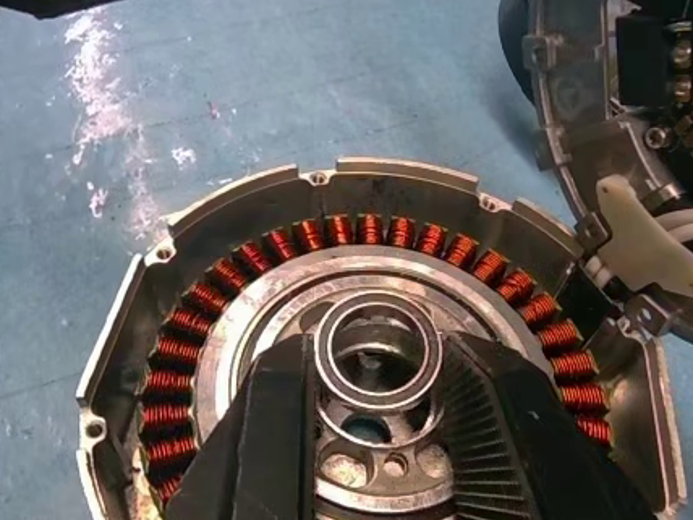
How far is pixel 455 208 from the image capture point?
0.443 ft

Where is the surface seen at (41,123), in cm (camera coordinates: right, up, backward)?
(-9.3, 4.1, -18.8)

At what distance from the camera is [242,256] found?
0.412 feet

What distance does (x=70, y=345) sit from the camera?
14.3 cm

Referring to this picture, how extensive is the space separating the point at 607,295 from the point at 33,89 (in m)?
0.18

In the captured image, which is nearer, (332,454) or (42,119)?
(332,454)

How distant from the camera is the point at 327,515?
0.09m

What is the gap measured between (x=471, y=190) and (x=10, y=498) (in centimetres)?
11.3

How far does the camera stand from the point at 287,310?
11.7cm

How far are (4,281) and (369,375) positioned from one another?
0.330 ft

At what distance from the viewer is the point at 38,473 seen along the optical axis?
12.5 centimetres

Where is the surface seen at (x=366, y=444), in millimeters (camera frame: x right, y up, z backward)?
(3, -29, -98)

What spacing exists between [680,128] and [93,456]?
103mm

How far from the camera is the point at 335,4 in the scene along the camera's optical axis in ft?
0.77

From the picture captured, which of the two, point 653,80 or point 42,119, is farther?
point 42,119

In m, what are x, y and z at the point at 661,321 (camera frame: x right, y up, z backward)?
(0.053, -0.010, -0.110)

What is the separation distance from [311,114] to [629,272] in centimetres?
11.4

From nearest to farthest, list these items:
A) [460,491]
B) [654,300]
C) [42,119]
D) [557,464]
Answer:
[557,464]
[460,491]
[654,300]
[42,119]

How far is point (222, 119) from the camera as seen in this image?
19.5 cm

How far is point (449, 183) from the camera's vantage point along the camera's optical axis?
13.4 cm

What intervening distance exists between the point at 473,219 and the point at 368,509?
0.07 m

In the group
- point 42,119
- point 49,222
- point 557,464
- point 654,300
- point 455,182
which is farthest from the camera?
point 42,119

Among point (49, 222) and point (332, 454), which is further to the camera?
point (49, 222)
